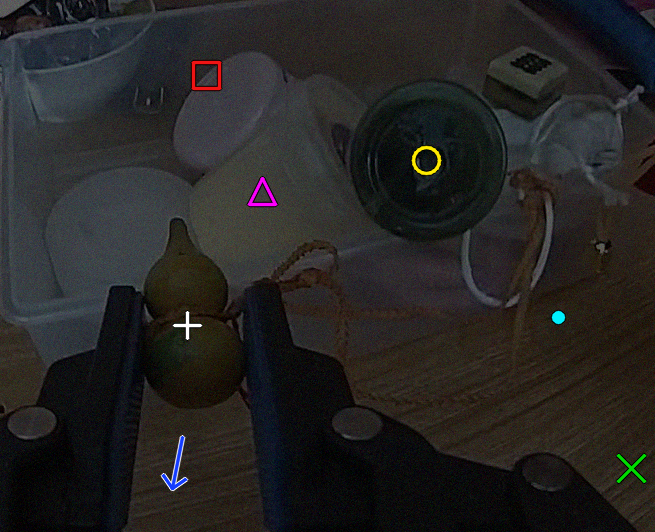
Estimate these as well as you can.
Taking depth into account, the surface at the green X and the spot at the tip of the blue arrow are seventeen centimetres apart.
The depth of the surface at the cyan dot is twenty-seven centimetres.
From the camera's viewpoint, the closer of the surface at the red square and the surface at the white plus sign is the surface at the white plus sign.
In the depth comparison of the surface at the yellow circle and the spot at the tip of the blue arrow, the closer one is the surface at the yellow circle.
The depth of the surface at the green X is twenty-two centimetres.
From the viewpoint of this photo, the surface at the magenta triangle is twenty-one centimetres away.
